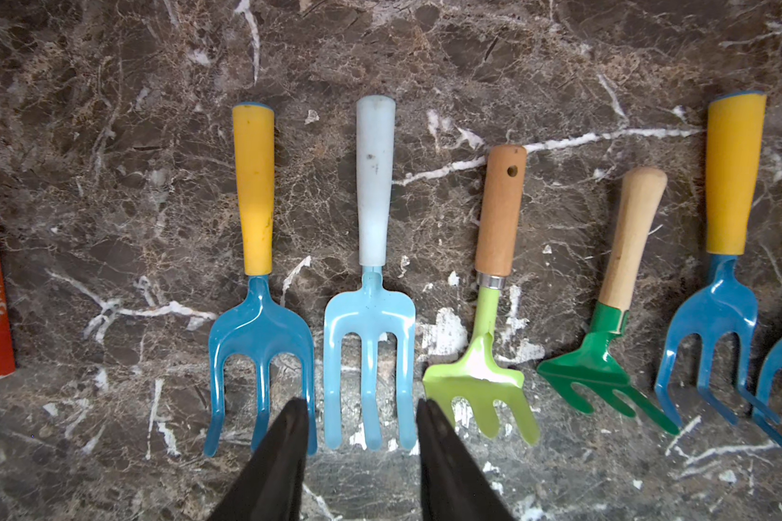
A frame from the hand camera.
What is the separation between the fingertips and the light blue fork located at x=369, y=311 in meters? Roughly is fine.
roughly 0.12 m
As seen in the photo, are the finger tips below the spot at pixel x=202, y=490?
no
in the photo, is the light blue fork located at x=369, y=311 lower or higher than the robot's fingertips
higher
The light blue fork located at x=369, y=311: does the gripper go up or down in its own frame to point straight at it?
down
